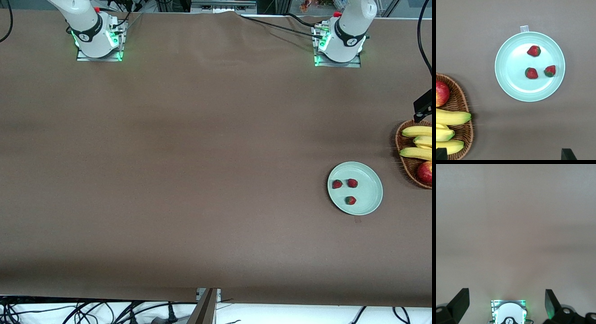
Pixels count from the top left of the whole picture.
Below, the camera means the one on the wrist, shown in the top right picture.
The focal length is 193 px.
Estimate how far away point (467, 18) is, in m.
0.57
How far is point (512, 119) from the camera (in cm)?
58.2
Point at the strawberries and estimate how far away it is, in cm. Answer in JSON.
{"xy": [530, 72], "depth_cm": 53.3}
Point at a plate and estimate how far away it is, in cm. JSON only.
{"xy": [513, 64], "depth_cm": 56.3}
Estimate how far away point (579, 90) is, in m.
0.56
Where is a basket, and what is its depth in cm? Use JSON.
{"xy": [462, 100], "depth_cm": 56.0}
